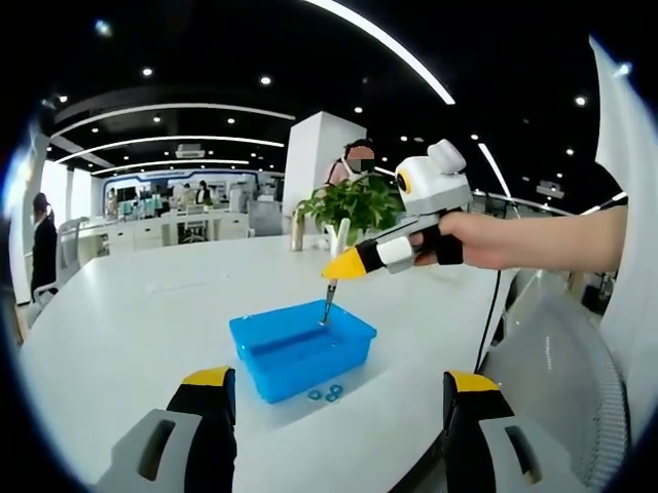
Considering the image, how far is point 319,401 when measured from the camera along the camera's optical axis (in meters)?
0.214

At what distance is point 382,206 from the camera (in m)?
0.738

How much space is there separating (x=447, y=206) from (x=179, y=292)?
0.554 m

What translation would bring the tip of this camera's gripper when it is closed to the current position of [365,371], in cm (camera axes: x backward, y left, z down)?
(-15.5, -2.8, 8.3)

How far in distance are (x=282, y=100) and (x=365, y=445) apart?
3564 millimetres

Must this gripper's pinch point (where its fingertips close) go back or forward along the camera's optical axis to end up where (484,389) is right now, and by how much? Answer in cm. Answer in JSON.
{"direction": "back", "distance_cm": 4.3}

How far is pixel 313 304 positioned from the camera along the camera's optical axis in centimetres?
34.1

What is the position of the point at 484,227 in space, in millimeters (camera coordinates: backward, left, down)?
(-181, -142, -40)

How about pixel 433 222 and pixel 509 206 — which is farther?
pixel 509 206

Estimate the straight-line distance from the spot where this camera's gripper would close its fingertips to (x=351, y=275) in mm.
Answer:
119

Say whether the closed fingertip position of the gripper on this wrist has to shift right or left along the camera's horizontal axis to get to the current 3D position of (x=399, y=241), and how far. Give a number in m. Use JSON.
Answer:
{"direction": "right", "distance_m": 0.050}

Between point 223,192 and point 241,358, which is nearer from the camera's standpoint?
point 241,358

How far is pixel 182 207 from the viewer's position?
382.6cm

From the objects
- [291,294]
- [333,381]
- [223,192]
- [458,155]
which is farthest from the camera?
[223,192]

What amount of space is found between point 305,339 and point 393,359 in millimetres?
138

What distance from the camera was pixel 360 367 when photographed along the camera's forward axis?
0.278 metres

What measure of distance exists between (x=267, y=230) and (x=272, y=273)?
2.128 m

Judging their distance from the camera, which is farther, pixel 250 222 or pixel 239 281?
pixel 250 222

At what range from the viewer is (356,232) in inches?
29.36

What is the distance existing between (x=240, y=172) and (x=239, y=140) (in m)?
1.217

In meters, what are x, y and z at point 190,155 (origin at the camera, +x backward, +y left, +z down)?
(-3.753, 3.645, -2.688)

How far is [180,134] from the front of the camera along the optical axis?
283.2cm

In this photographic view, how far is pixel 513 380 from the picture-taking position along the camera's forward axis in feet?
0.716

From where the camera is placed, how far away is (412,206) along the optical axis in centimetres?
23.1

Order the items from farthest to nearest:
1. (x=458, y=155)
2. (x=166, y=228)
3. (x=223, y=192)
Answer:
1. (x=223, y=192)
2. (x=166, y=228)
3. (x=458, y=155)

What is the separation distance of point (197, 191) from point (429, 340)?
5504mm

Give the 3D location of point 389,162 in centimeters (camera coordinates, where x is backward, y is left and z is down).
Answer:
(-411.9, -98.4, -220.0)
